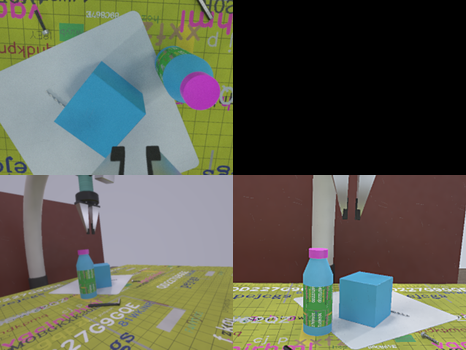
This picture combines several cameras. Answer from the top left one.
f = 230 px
* **sensor-to-bottle at [187, 78] distance (centimetres):** 18.7
* **depth of the spot at pixel [93, 73] (centimetres):** 24.5
* **depth order the box at [103, 110] vs the bolt at [41, 23] - farther:** bolt
* **viewer distance to the spot at pixel [81, 116] (centimetres):** 25.9
* **measured distance the bottle at [187, 78] to the box at [103, 110] (centimetres):** 10.6
* **camera-to-spot at pixel [66, 76] distance (centimetres):** 32.8
* **front-most of the spot at pixel [133, 44], the spot at pixel [21, 166]:** spot at pixel [133, 44]
* **Euclidean distance the bolt at [41, 23] to the spot at pixel [93, 73] (centimetres):** 11.7
